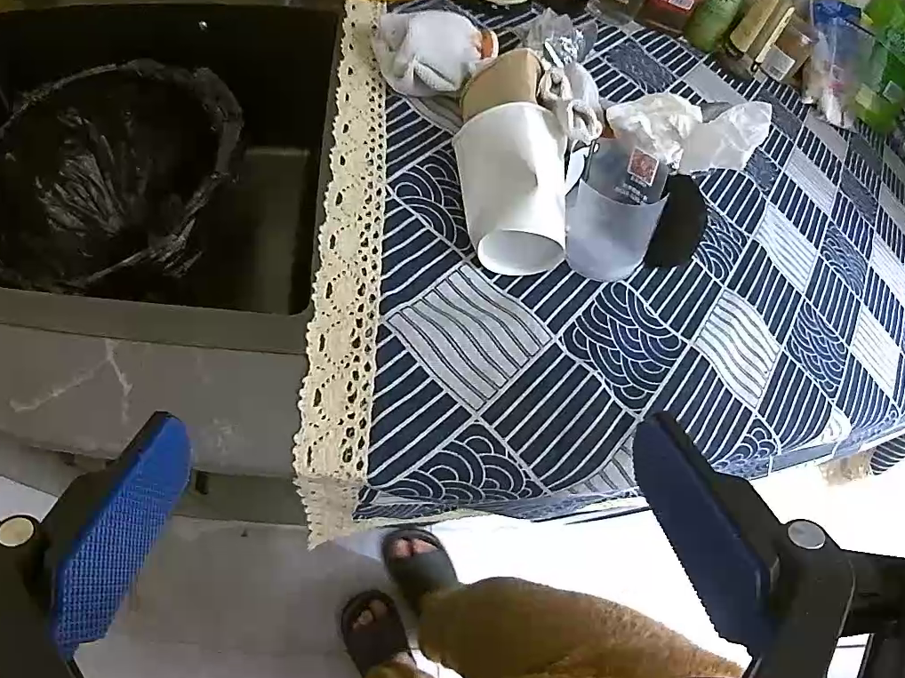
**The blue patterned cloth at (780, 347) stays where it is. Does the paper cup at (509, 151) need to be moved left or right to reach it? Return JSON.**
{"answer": "right"}

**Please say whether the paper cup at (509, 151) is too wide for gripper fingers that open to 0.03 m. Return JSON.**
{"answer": true}

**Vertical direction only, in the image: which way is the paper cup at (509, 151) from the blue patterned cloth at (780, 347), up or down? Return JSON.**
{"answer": "up"}

